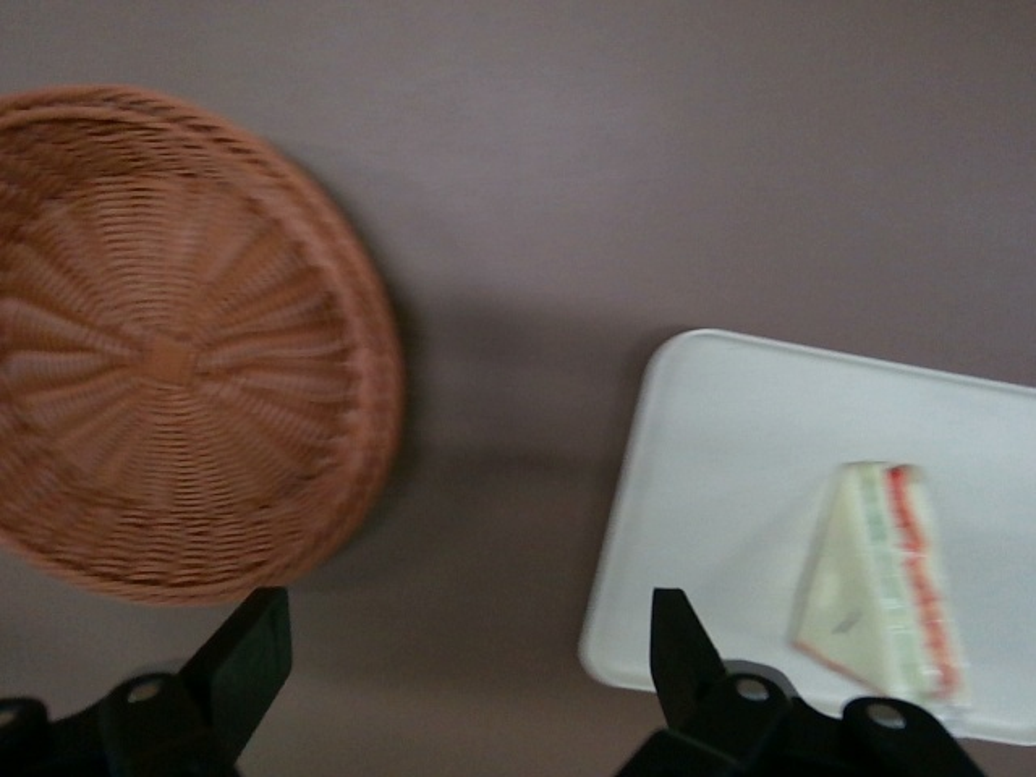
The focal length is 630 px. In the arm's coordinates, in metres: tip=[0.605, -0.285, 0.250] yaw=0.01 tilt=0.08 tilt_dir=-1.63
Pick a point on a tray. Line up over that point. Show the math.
Tray: at (727, 488)
Spot straight below the gripper: (502, 384)
Error right in the picture ≈ 0.149 m
Error up in the picture ≈ -0.074 m
Picture right, in the arm's axes = (cos(yaw), sin(yaw)) = (cos(0.01), sin(0.01)) = (1.000, 0.010)
Picture up, in the arm's axes = (-sin(yaw), cos(yaw)) = (-0.010, 1.000)
Move = error right × picture right + error up × picture up = 0.149 × (1.000, 0.010) + (-0.074) × (-0.010, 1.000) = (0.150, -0.073) m
Target = tip + move = (0.605, -0.285) + (0.150, -0.073) = (0.755, -0.358) m
Length of the move = √(0.150² + (-0.073)²) = 0.167 m
Already lined up (within 0.02 m)? 0.167 ≥ 0.02, so no
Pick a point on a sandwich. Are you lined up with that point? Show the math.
Sandwich: at (883, 583)
Spot straight below the gripper: (502, 384)
Error right in the picture ≈ 0.224 m
Error up in the picture ≈ -0.109 m
Picture right, in the arm's axes = (cos(yaw), sin(yaw)) = (cos(0.01), sin(0.01)) = (1.000, 0.010)
Picture up, in the arm's axes = (-sin(yaw), cos(yaw)) = (-0.010, 1.000)
Move = error right × picture right + error up × picture up = 0.224 × (1.000, 0.010) + (-0.109) × (-0.010, 1.000) = (0.225, -0.107) m
Target = tip + move = (0.605, -0.285) + (0.225, -0.107) = (0.830, -0.392) m
Length of the move = √(0.225² + (-0.107)²) = 0.249 m
Lined up (within 0.02 m)? 0.249 ≥ 0.02, so no
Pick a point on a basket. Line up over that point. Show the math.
Basket: at (162, 342)
Spot straight below the gripper: (502, 384)
Error right in the picture ≈ -0.206 m
Error up in the picture ≈ 0.032 m
Picture right, in the arm's axes = (cos(yaw), sin(yaw)) = (cos(0.01), sin(0.01)) = (1.000, 0.010)
Picture up, in the arm's axes = (-sin(yaw), cos(yaw)) = (-0.010, 1.000)
Move = error right × picture right + error up × picture up = -0.206 × (1.000, 0.010) + 0.032 × (-0.010, 1.000) = (-0.206, 0.030) m
Target = tip + move = (0.605, -0.285) + (-0.206, 0.030) = (0.399, -0.255) m
Length of the move = √((-0.206)² + 0.030²) = 0.208 m
Already lined up (within 0.02 m)? 0.208 ≥ 0.02, so no
